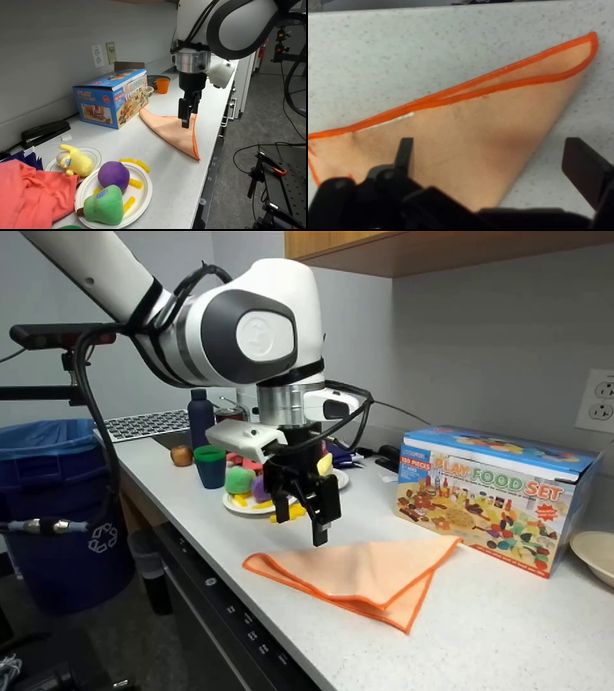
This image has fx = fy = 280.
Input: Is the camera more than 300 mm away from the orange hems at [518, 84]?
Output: No
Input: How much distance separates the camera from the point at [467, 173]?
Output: Roughly 257 mm
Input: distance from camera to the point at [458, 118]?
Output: Roughly 240 mm
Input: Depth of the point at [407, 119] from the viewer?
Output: Roughly 240 mm
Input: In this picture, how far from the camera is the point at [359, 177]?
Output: Roughly 253 mm
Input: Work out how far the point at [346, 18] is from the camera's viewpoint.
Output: Roughly 218 mm
